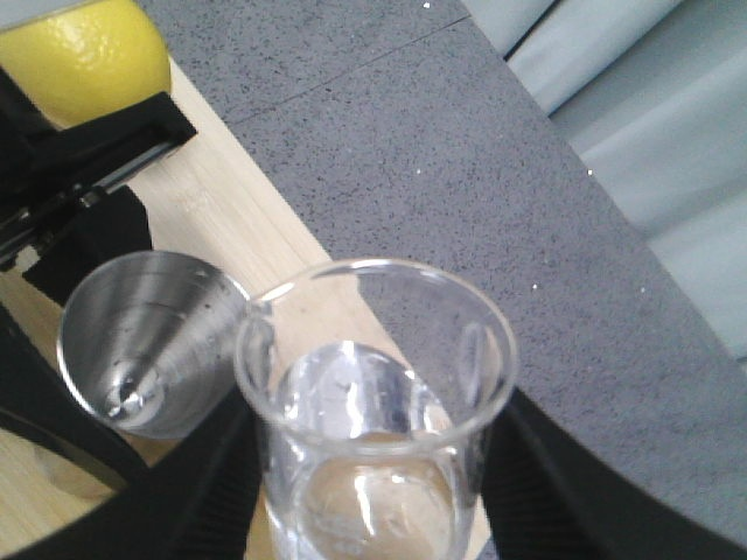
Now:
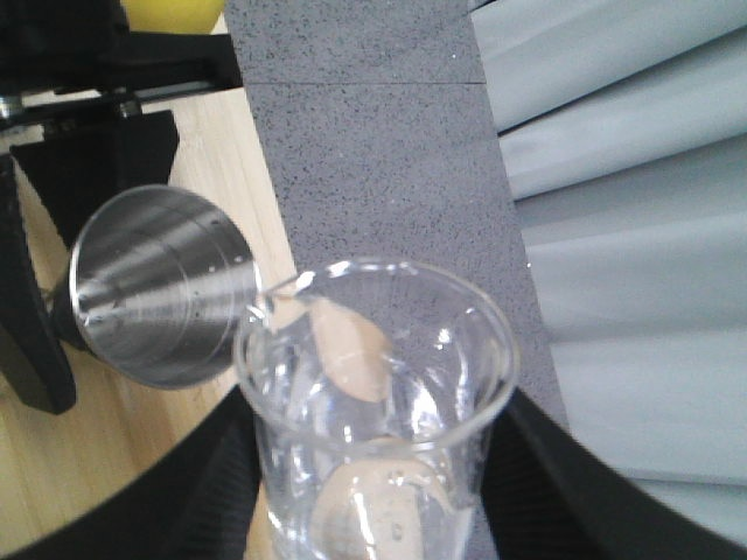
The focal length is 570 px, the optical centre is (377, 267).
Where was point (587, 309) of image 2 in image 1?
[670, 190]
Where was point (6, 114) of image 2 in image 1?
out of view
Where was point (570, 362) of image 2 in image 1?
[675, 251]
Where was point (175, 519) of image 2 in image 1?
on the gripper
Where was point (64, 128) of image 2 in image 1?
[47, 241]
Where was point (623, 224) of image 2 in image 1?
[671, 88]
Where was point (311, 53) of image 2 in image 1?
[282, 69]
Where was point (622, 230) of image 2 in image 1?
[672, 95]
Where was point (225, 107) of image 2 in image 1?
[219, 155]
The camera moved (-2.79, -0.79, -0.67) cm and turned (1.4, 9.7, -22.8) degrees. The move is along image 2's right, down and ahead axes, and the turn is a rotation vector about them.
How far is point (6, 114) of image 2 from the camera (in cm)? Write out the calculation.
In image 1: out of view, so can't triangulate
Depth ~ 14.5 cm
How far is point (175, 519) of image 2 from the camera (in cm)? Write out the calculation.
In image 1: it moves with the camera, so can't triangulate
Depth ~ 7.0 cm
